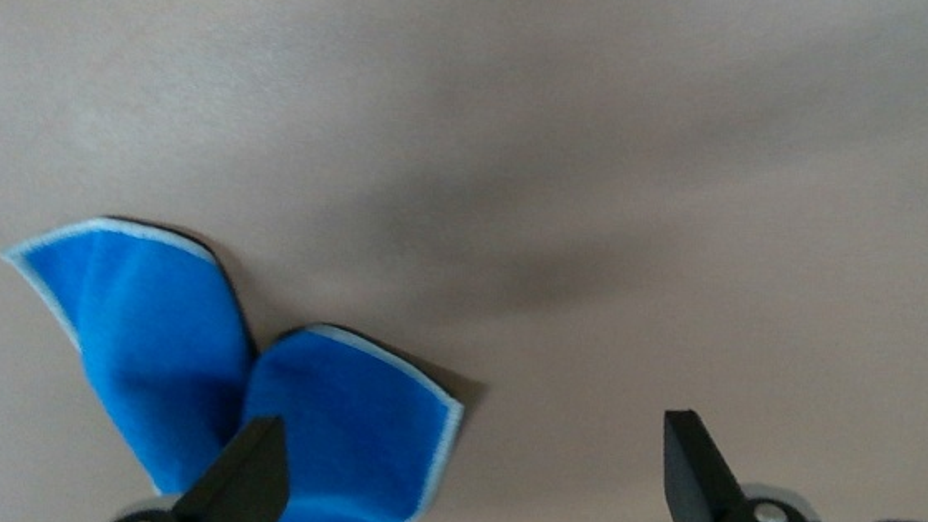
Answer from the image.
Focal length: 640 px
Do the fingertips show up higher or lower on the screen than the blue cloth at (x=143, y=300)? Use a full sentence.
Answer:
In the image, the fingertips appear lower than the blue cloth at (x=143, y=300).
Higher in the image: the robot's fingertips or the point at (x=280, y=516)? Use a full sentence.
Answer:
The robot's fingertips are higher in the image.
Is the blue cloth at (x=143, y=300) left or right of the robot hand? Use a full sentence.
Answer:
Aligning the TCP with the blue cloth at (x=143, y=300) requires a shift to the left.
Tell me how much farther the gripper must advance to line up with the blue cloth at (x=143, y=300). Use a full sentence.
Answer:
Depth-wise, along the approach, the blue cloth at (x=143, y=300) lies in front of the fingers by 0.119 m.
